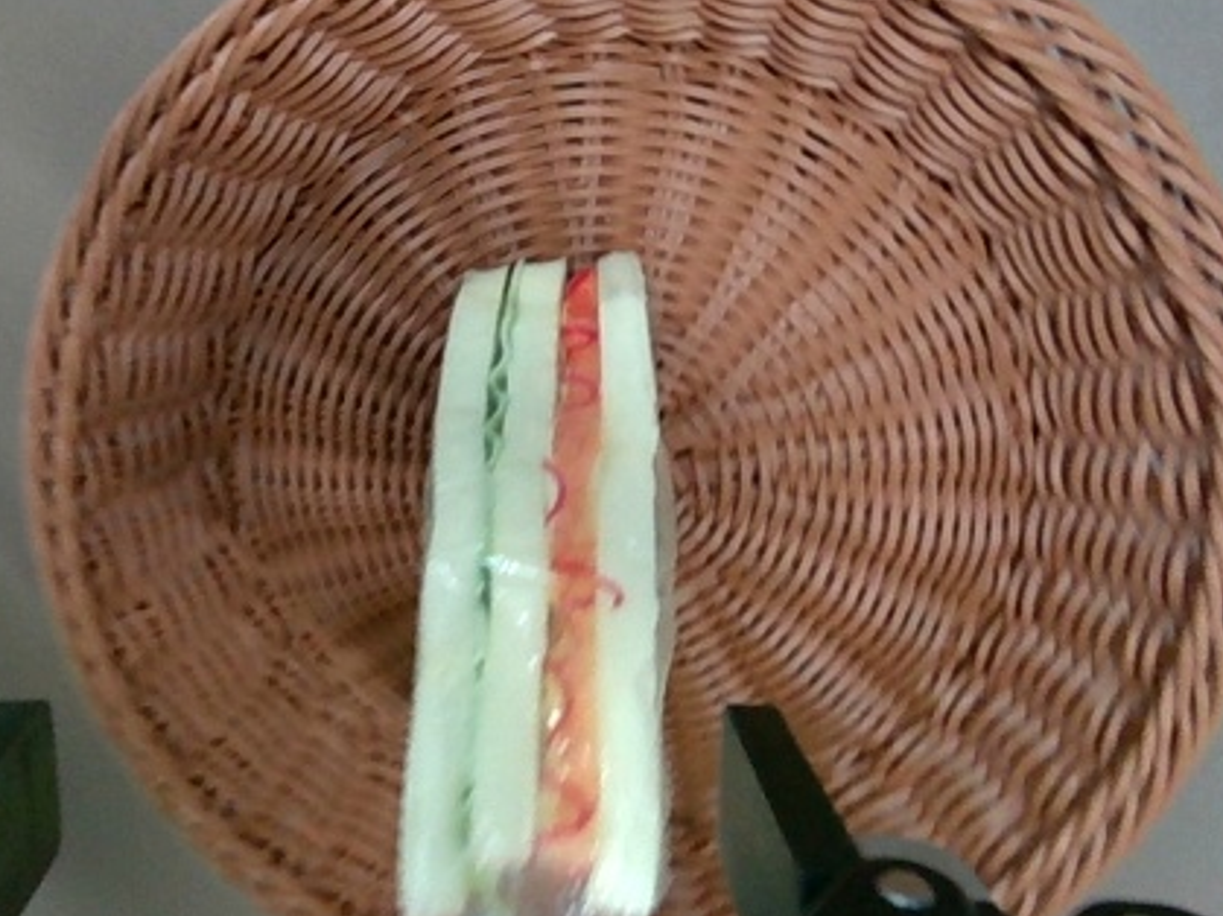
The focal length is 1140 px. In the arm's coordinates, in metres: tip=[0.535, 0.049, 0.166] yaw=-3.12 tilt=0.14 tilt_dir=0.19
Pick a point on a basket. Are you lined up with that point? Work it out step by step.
Basket: pixel (976, 418)
Going straight down, the gripper lands at: (476, 527)
Offset right in the picture ≈ 0.121 m
Offset up in the picture ≈ 0.010 m
Picture right, in the arm's axes = (cos(yaw), sin(yaw)) = (cos(-3.12), sin(-3.12)) = (-1.000, -0.022)
Picture up, in the arm's axes = (-sin(yaw), cos(yaw)) = (0.022, -1.000)
Move = offset right · picture right + offset up · picture up = 0.121 · (-1.000, -0.022) + 0.010 · (0.022, -1.000) = (-0.121, -0.013) m
New position = tip + move = (0.535, 0.049) + (-0.121, -0.013) = (0.414, 0.036) m
Distance to move = √((-0.121)² + (-0.013)²) = 0.122 m
Lined up (within 0.02 m)? 0.122 ≥ 0.02, so no
